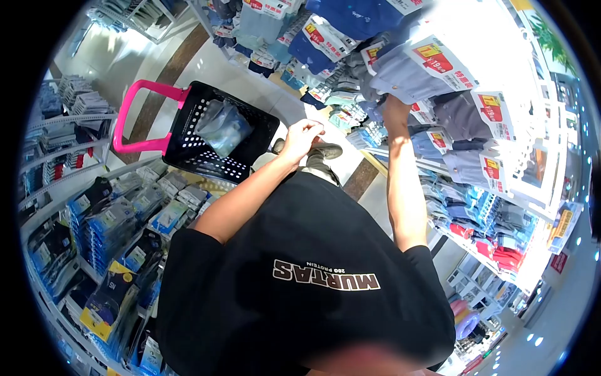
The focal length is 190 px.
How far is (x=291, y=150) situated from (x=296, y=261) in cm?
23.4

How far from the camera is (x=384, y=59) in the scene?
23.2cm

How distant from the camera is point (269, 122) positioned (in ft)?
4.101

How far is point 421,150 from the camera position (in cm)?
58.7

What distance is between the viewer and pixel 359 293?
218mm

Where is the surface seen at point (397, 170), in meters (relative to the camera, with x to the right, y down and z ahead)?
(0.182, -0.065, 0.383)

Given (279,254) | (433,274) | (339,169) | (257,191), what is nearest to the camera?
(279,254)

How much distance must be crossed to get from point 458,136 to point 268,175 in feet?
1.344

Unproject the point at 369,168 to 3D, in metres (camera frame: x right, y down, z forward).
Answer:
(0.517, -0.293, 1.690)

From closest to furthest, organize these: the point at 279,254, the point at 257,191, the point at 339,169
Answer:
the point at 279,254 < the point at 257,191 < the point at 339,169

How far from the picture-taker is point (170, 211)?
2.325 ft

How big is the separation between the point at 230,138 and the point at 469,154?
1.186 metres

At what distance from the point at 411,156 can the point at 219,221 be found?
417 millimetres

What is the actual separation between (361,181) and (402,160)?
1414mm

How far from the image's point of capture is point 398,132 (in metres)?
0.367

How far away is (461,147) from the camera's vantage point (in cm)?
34.9

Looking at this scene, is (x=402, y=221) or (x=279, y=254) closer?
(x=279, y=254)

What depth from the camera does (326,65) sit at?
39.9 centimetres

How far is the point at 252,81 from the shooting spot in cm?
116.8

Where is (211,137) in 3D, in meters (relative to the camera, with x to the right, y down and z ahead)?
(-0.611, -0.380, 0.994)

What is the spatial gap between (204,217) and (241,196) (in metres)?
0.089

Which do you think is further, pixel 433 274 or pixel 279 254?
pixel 433 274
